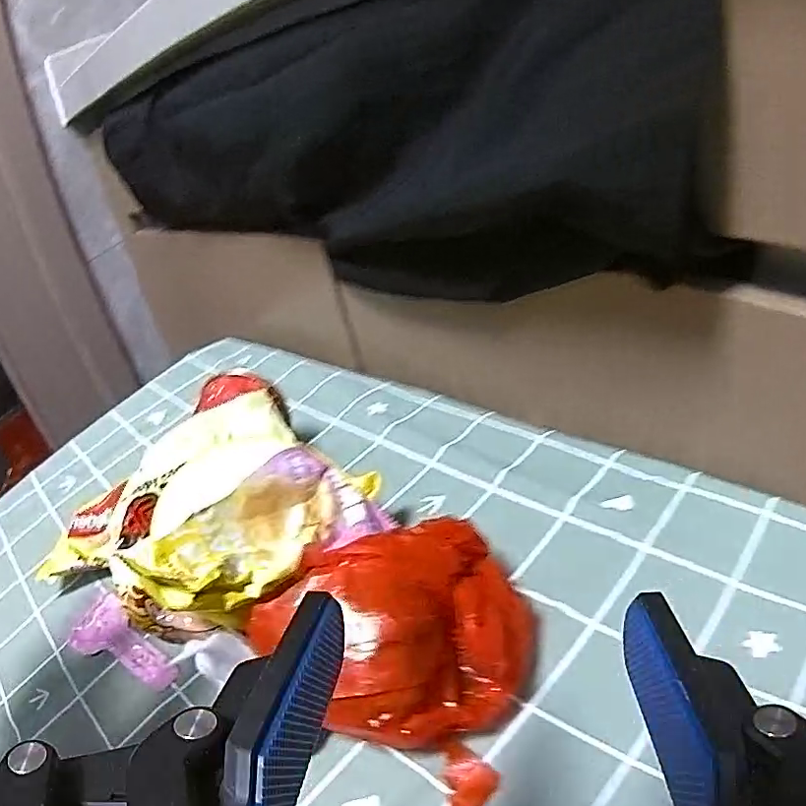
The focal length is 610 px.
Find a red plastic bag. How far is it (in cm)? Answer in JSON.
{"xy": [438, 633], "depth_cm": 21.4}
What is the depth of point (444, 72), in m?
0.259
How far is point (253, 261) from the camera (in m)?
0.508
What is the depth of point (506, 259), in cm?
31.1
